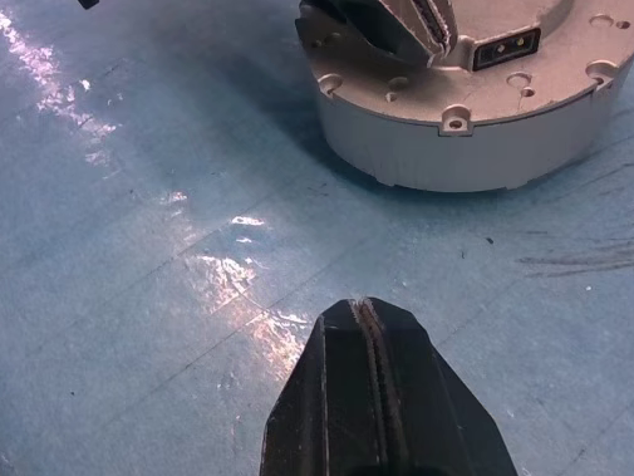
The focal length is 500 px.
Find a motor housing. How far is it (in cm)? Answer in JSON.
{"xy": [457, 146], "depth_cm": 12.8}
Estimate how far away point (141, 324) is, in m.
0.151
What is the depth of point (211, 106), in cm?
19.6
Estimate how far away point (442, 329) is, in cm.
13.4
